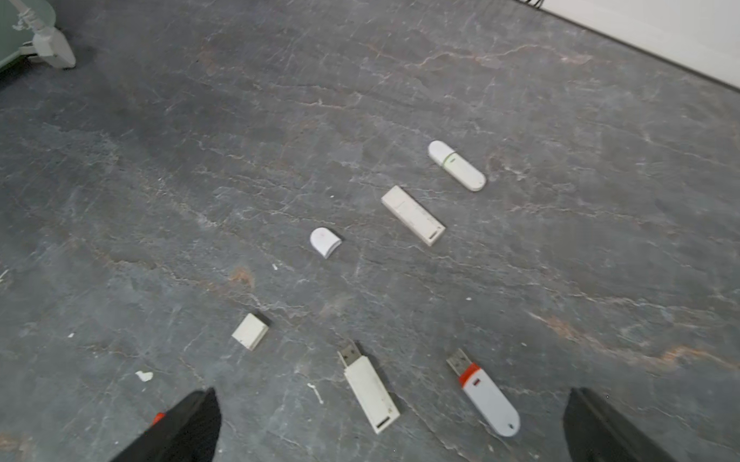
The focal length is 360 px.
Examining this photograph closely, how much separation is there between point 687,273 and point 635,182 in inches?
3.19

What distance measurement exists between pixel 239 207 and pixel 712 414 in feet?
1.210

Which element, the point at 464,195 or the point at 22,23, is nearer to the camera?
the point at 464,195

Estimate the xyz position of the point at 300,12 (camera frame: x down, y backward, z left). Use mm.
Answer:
(-247, -426, 83)

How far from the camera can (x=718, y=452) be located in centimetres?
22.4

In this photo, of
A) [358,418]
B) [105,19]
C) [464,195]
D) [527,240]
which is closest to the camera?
[358,418]

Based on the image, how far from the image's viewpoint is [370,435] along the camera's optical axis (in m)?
0.240

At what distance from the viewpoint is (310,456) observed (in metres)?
0.238

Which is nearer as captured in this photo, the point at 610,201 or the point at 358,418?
the point at 358,418

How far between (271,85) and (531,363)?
0.336 metres

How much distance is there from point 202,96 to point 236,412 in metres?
0.280

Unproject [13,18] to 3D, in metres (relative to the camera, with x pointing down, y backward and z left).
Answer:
(-0.190, -0.353, 0.338)

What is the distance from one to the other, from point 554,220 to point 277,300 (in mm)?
231

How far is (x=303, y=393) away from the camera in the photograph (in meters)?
0.252

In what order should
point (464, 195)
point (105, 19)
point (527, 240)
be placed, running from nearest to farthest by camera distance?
point (527, 240) → point (464, 195) → point (105, 19)

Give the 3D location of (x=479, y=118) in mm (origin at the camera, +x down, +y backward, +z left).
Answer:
(-105, -345, -108)

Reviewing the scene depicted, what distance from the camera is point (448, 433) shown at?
23.8 centimetres

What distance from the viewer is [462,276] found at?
0.280m

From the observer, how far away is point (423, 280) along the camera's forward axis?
11.03 inches

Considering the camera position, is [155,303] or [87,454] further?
[155,303]

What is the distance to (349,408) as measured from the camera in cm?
24.8

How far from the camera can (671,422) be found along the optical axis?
0.761 ft

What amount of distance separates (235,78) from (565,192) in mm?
343
